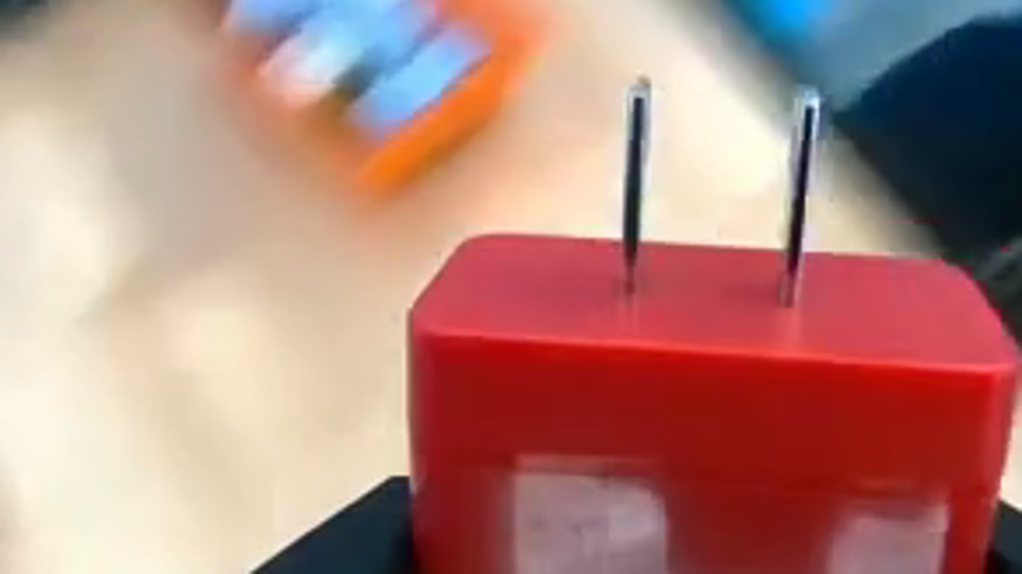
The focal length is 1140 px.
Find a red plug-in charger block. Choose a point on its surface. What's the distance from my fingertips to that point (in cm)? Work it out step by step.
Where the fingertips would meet: at (668, 532), depth: about 11.0 cm
Red plug-in charger block: at (712, 442), depth: about 8.5 cm
Ahead = object depth - fingertip depth = 8.5 - 11.0 = -2.5 cm
Right of the fingertips: about 0.1 cm
Down from the fingertips: about -1.1 cm
Total distance = sqrt(ahead^2 + right^2 + down^2) = sqrt((-2.5)^2 + 0.1^2 + (-1.1)^2) = 2.7 cm
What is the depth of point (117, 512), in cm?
47.0
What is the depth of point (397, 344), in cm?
52.1
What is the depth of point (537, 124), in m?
0.591
